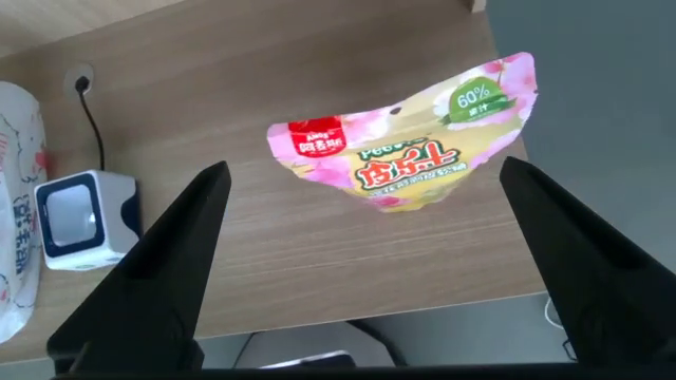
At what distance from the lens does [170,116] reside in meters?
0.483

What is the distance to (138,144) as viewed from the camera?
48.6cm

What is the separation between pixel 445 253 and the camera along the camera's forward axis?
379 millimetres

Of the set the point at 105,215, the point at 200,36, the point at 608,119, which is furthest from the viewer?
the point at 608,119

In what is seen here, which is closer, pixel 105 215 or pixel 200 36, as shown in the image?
pixel 105 215

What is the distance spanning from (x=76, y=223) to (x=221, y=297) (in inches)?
7.69

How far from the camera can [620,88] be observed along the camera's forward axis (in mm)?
1004

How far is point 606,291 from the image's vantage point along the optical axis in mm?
72

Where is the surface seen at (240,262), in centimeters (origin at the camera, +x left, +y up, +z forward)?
(11.8, -8.8, 42.3)

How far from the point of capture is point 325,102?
0.438m

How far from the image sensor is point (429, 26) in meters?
0.427

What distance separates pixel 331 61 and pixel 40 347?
0.542 metres

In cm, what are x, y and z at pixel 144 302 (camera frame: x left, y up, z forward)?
(4.0, -2.3, 7.2)

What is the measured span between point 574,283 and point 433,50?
15.55 inches

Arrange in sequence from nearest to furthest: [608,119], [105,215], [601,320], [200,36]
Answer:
1. [601,320]
2. [105,215]
3. [200,36]
4. [608,119]

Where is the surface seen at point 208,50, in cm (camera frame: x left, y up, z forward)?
(18.3, 20.2, 49.0)

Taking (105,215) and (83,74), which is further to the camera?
(83,74)

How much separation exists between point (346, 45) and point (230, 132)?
19.0cm

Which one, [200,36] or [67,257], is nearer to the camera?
[67,257]

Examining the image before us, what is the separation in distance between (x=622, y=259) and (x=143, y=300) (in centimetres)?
10.5

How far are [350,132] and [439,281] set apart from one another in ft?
0.776

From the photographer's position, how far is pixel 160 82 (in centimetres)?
49.7

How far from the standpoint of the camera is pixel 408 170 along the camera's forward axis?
264mm
